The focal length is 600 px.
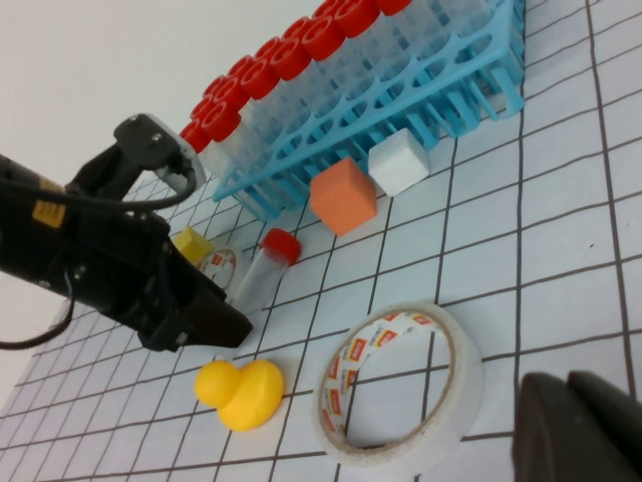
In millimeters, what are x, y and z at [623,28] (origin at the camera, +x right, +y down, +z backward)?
(195, -139, -383)

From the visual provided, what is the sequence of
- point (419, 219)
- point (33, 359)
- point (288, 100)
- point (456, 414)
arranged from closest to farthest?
point (456, 414)
point (419, 219)
point (288, 100)
point (33, 359)

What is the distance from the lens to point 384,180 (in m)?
0.418

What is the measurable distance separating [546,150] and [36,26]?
0.609m

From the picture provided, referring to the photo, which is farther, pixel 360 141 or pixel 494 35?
pixel 360 141

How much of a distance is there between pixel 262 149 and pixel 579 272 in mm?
274

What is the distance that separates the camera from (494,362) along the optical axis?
0.957ft

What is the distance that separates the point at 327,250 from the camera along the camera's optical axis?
44.0 cm

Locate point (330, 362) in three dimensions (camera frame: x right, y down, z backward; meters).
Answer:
(0.010, 0.063, -0.340)

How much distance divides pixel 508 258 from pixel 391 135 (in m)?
0.147

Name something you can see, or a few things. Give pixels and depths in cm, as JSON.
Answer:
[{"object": "yellow cube", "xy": [193, 244], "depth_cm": 52.6}]

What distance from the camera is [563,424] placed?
0.300 feet

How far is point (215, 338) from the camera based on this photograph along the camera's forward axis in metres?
0.405

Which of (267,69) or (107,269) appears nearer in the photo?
(107,269)

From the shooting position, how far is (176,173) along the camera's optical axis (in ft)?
1.103

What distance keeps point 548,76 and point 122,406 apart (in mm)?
402

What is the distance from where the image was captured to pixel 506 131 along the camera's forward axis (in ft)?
1.294

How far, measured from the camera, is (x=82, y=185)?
1.151ft
